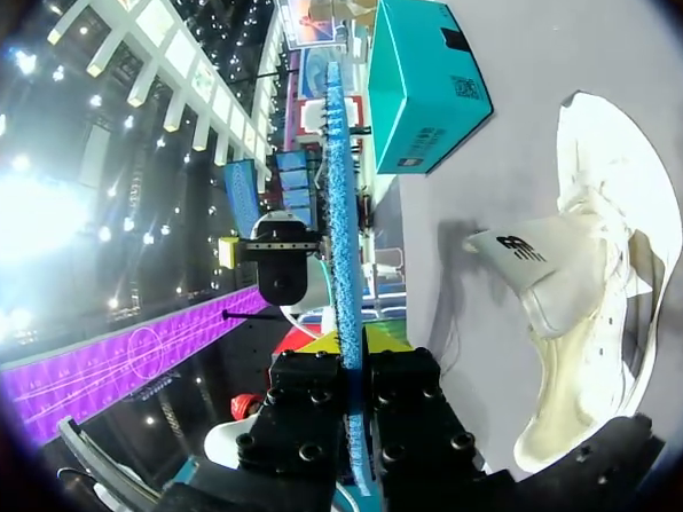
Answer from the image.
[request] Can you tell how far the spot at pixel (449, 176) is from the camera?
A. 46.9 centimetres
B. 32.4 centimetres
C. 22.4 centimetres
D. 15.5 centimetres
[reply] A.
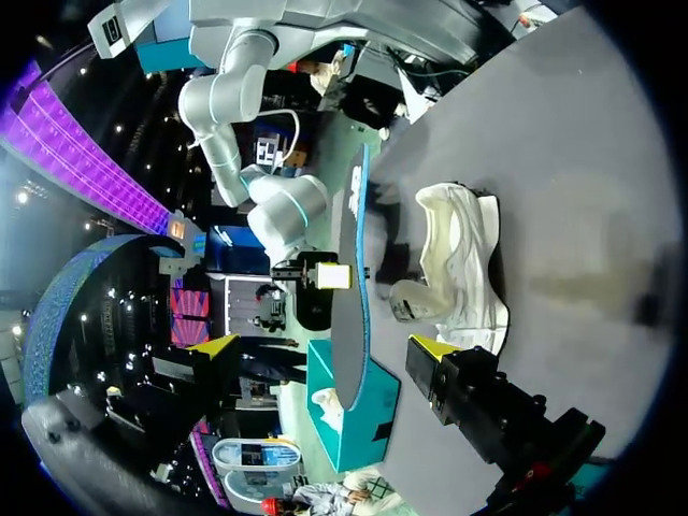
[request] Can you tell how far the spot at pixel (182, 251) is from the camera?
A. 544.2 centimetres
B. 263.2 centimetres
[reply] A.
